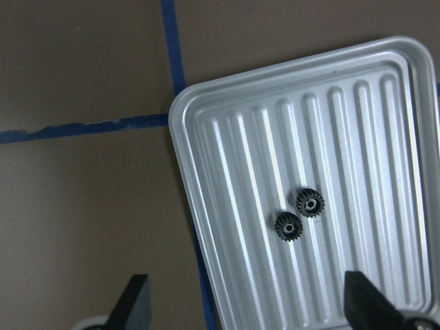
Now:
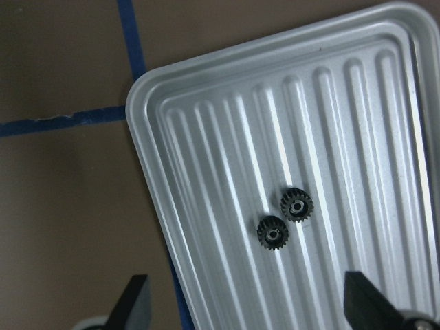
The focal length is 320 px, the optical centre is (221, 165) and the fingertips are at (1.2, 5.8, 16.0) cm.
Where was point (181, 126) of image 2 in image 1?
[214, 133]
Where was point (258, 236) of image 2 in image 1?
[276, 229]
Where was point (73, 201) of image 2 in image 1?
[115, 196]
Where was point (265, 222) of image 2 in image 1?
[283, 217]
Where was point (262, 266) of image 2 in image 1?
[278, 256]
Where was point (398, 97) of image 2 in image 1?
[398, 114]
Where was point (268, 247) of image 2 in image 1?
[285, 239]
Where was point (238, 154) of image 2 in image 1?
[261, 158]
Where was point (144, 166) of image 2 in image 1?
[181, 166]
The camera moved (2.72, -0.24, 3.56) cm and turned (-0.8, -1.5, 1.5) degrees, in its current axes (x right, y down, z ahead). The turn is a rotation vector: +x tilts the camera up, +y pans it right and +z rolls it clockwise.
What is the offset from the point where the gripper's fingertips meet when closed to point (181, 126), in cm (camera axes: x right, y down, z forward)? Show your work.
Same point in image 1: (214, 133)
Lens distortion: small
With the camera's turn undone = (214, 133) rotated by (0.8, 1.5, -1.5) degrees = (221, 129)
Shift in x = 221 - 181 = 40 px
Pixels from centre = 221 - 221 = 0 px
Depth = (focal length × move right - pixels from centre × move ahead) / shift = (320 × 2.72 - 0 × 3.56) / 40 = (870.4 - 0) / 40 = 870.4 / 40 = 21.8 cm
Right of the camera = (x - centre x) × depth / focal length = (181 - 221) × 21.8 / 320 = -2.7 cm
Down from the camera = (y - centre y) × depth / focal length = (126 - 165) × 21.8 / 320 = -2.7 cm
Offset = (right, down, depth) - fingertips = (-2.7, -2.7, 21.8) - (1.2, 5.8, 16.0) = (-3.9, -8.5, 5.8) cm
Would closing now pinch that exact spot? no
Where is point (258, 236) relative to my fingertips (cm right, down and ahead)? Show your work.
Same point in image 1: (276, 229)
Lens distortion: small
With the camera's turn undone = (276, 229) rotated by (0.8, 1.5, -1.5) degrees = (286, 223)
Shift in x = 286 - 258 = 28 px
Pixels from centre = 286 - 221 = 65 px
Depth = (focal length × move right - pixels from centre × move ahead) / shift = (320 × 2.72 - 65 × 3.56) / 28 = (870.4 - 231.4) / 28 = 639 / 28 = 22.8 cm
Right of the camera = (x - centre x) × depth / focal length = (258 - 221) × 22.8 / 320 = 2.6 cm
Down from the camera = (y - centre y) × depth / focal length = (236 - 165) × 22.8 / 320 = 5.1 cm
Offset = (right, down, depth) - fingertips = (2.6, 5.1, 22.8) - (1.2, 5.8, 16.0) = (1.4, -0.7, 6.8) cm
Would closing now pinch that exact spot? no
